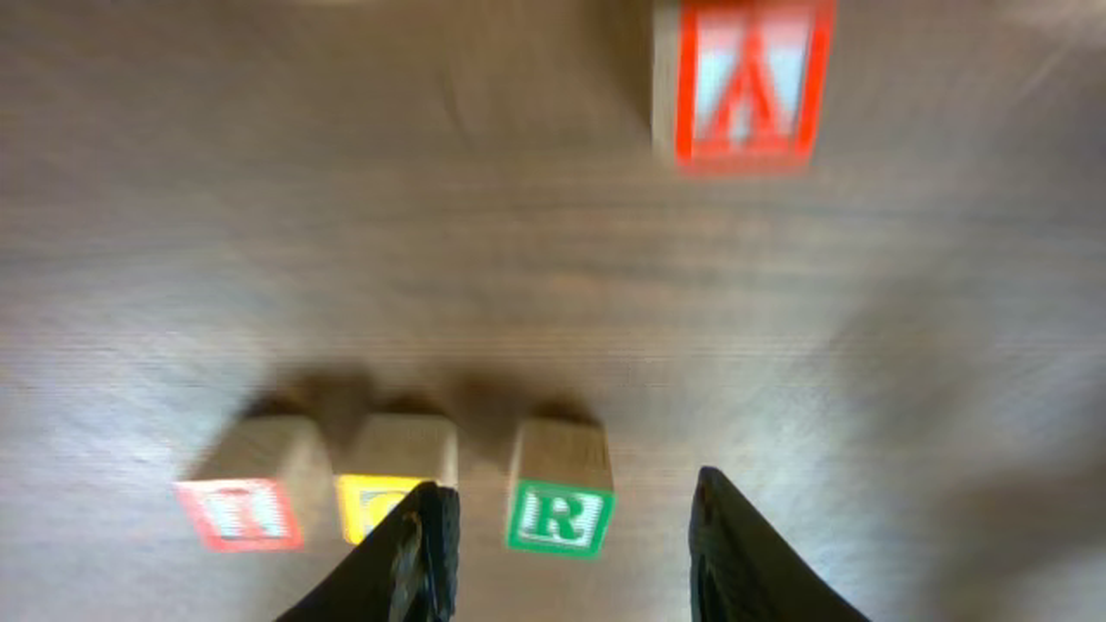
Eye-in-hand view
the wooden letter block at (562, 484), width approx. 30 millimetres
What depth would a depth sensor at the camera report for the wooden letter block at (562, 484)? approx. 161 millimetres
